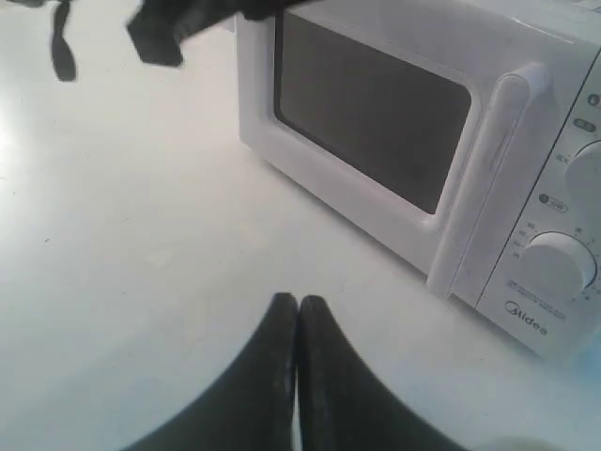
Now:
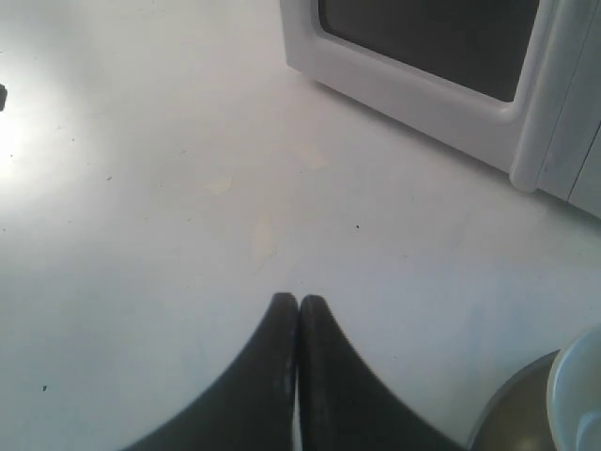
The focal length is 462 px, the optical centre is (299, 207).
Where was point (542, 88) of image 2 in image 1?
[456, 214]
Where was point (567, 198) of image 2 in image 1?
[475, 306]
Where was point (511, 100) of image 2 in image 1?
[433, 213]
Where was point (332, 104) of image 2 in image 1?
[279, 184]
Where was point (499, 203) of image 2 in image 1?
[418, 301]
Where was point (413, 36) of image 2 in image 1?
[355, 143]
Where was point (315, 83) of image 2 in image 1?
[265, 162]
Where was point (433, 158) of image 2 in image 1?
[365, 250]
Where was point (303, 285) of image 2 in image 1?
hidden
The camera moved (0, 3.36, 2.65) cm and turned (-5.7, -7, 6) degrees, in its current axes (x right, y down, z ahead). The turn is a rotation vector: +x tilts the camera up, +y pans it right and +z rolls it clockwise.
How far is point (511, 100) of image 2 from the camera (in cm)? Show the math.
Match in image 1: (433, 213)
Lens distortion: small
With the camera's turn undone = (433, 213) rotated by (5.7, 7, -6) degrees = (495, 148)
Parallax in y = 148 - 100 = 48 px
Pixels from centre = 148 - 207 = -59 px
Depth = (focal length × move down - pixels from centre × move ahead) / parallax = (462 × 3.36 - (-59) × 2.65) / 48 = (1552.32 - (-156.35)) / 48 = 1708.67 / 48 = 35.6 cm
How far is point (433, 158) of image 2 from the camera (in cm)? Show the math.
Match in image 1: (365, 250)
Lens distortion: small
With the camera's turn undone = (365, 250) rotated by (5.7, 7, -6) degrees = (425, 194)
Parallax in y = 194 - 158 = 36 px
Pixels from centre = 194 - 207 = -13 px
Depth = (focal length × move down - pixels from centre × move ahead) / parallax = (462 × 3.36 - (-13) × 2.65) / 36 = (1552.32 - (-34.45)) / 36 = 1586.77 / 36 = 44.1 cm
